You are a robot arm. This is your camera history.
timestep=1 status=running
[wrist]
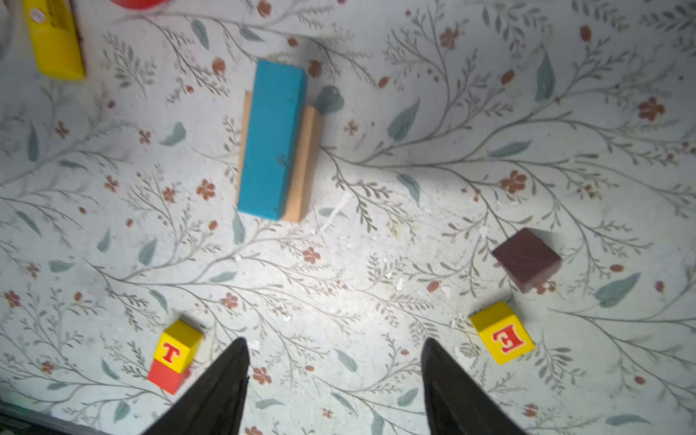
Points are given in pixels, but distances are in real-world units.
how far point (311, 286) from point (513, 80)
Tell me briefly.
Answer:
Around 8.3 inches.
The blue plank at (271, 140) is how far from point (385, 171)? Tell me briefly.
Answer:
Roughly 3.5 inches.
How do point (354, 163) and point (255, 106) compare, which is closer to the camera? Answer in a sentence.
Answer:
That would be point (255, 106).
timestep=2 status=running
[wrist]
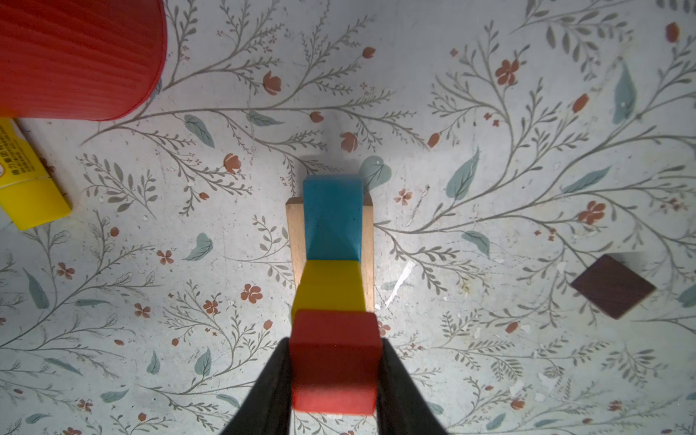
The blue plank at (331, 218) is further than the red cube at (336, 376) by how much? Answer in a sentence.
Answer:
The gap is 1.7 inches.
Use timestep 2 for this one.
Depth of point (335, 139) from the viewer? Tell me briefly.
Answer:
6.1 inches from the camera.
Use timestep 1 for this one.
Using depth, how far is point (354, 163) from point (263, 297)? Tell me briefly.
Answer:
roughly 5.4 inches
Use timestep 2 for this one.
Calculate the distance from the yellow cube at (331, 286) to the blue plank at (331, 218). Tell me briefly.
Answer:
1.2 inches
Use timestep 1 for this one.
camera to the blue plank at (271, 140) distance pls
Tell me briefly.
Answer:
Depth: 6.0 inches.
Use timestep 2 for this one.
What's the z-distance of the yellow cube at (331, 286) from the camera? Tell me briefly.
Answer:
Depth: 4.2 inches.
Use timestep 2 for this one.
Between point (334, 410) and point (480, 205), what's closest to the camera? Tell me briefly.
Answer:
Point (334, 410), by the look of it.
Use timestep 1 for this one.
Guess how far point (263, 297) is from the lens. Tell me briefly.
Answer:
8.7 inches from the camera.
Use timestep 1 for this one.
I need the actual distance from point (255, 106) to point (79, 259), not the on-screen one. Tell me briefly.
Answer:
9.6 inches
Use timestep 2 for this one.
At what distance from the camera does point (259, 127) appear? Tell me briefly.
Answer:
Roughly 6.0 inches.
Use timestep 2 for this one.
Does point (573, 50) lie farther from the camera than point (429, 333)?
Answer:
No.
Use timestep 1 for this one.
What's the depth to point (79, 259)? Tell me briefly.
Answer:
Estimated at 9.4 inches.
